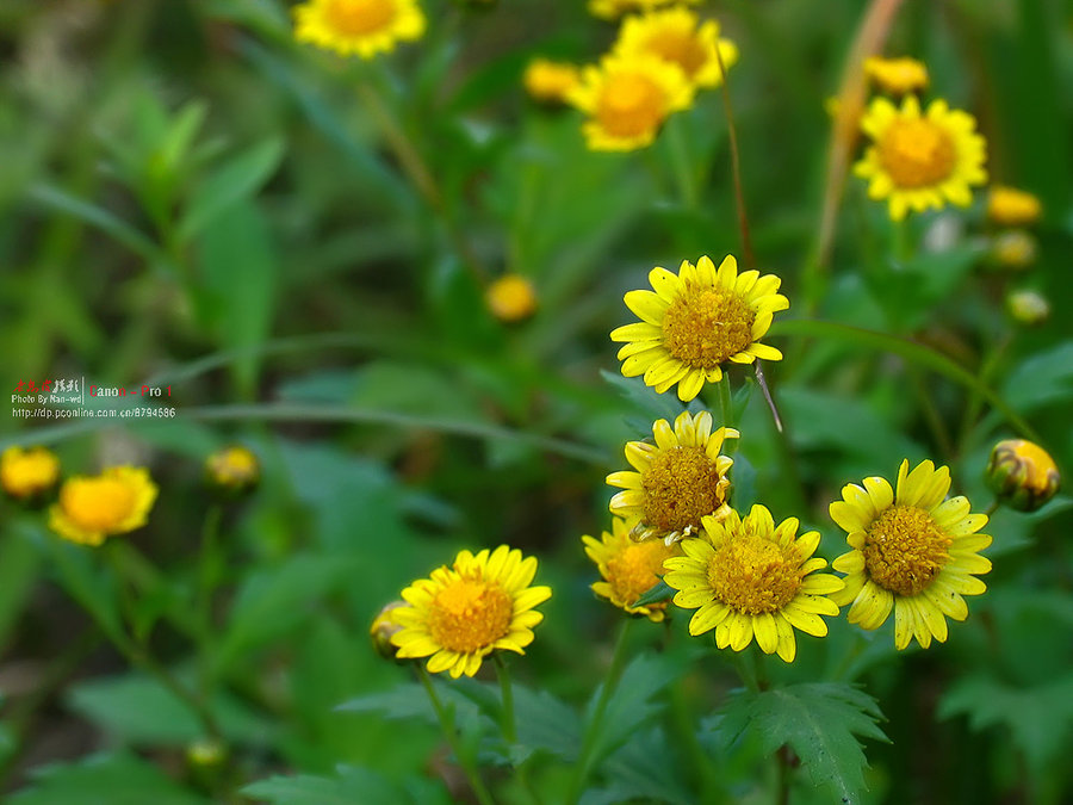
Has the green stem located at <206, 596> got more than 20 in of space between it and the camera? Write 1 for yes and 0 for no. 0
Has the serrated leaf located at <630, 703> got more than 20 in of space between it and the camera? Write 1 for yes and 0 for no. 0
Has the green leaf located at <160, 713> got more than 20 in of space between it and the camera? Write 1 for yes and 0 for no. 0
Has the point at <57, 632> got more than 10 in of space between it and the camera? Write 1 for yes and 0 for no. 1
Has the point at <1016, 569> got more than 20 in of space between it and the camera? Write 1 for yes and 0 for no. 0
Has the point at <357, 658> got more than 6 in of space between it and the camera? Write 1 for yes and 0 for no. 1
